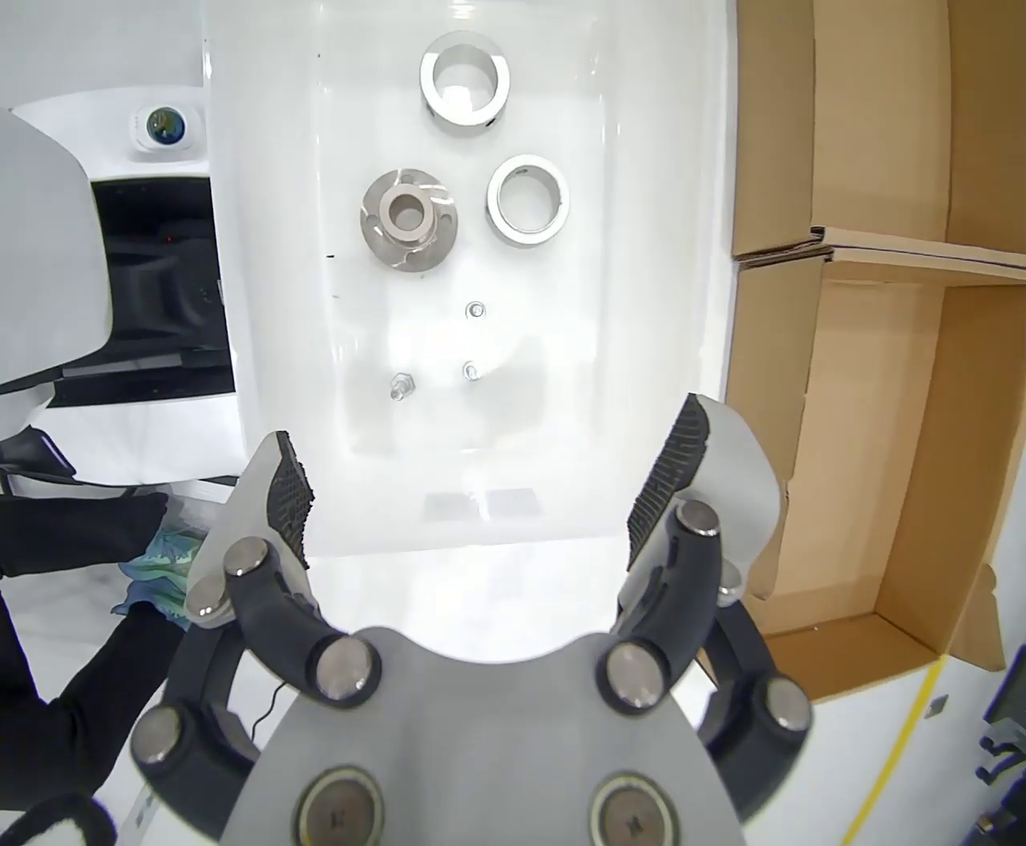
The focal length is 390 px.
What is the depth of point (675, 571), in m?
0.072
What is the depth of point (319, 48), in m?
0.203
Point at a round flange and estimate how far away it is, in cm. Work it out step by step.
Position in the image: (407, 212)
Opposite edges: (409, 169), (409, 271)
Apparent span = 271 - 169 = 102 px
Real span ≈ 5.6 cm
Distance = focal length · real span / apparent span = 390 · 5.6 / 102 = 21.4 cm
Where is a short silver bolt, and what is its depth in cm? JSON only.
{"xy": [404, 386], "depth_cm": 25.0}
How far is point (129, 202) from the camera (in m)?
0.504
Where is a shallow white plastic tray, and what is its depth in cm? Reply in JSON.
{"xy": [607, 321], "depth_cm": 25.4}
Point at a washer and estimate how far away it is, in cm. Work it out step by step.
Position in the image: (522, 166)
Opposite edges: (527, 154), (527, 247)
Apparent span = 247 - 154 = 93 px
Real span ≈ 5.2 cm
Distance = focal length · real span / apparent span = 390 · 5.2 / 93 = 21.8 cm
